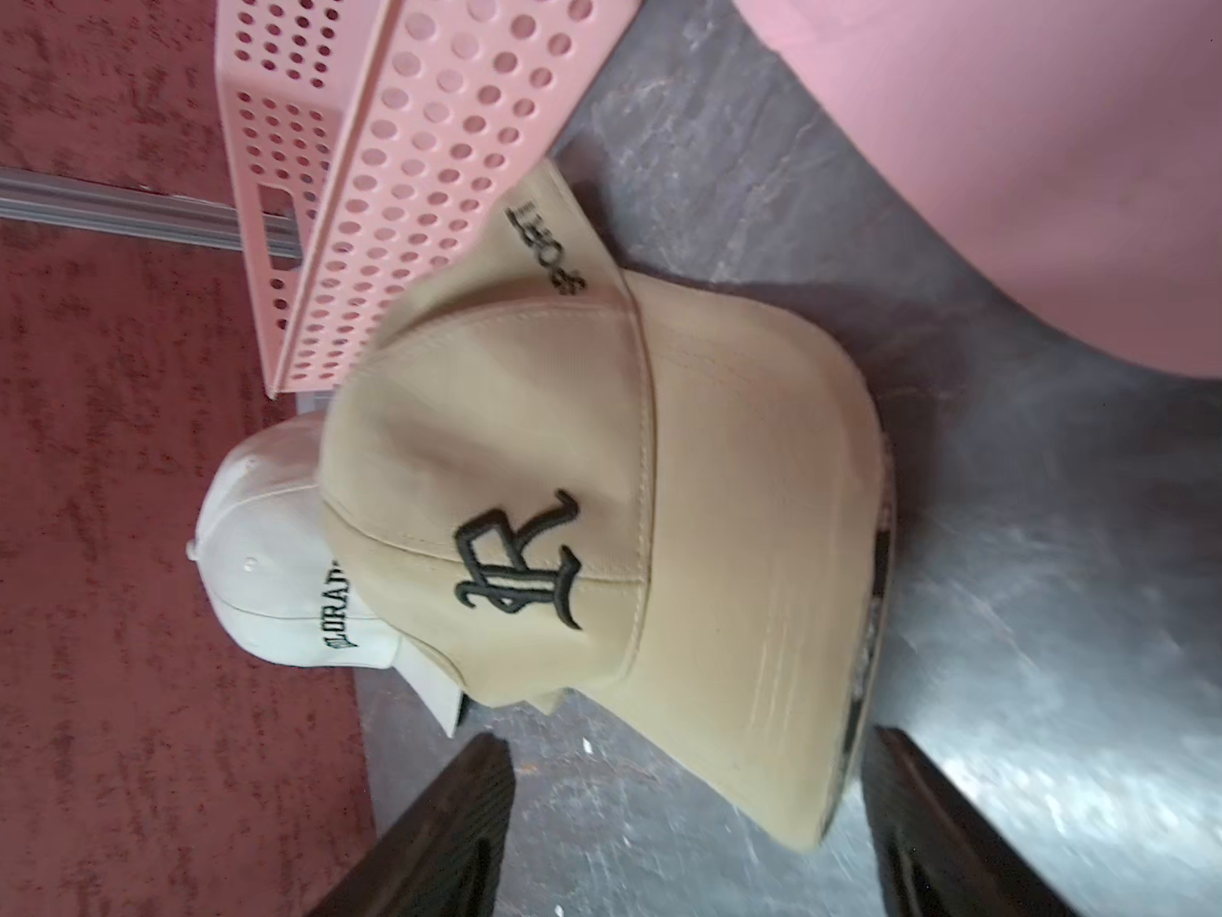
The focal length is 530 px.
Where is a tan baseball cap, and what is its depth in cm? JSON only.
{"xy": [603, 443], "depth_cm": 17.5}
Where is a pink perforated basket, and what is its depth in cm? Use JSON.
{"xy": [393, 106], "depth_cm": 19.6}
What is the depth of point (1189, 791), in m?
0.110
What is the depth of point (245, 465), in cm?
36.9
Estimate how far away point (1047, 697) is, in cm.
12.7
